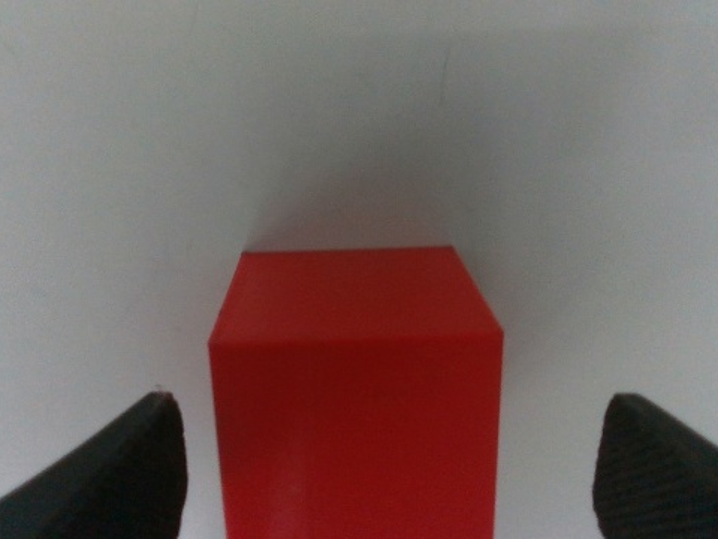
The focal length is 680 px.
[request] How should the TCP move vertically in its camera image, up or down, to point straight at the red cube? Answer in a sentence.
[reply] Go up.
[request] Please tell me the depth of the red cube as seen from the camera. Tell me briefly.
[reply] 11.7 cm, roughly.
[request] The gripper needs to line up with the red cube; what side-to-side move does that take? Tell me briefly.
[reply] For the red cube: 0.7 cm to the left.
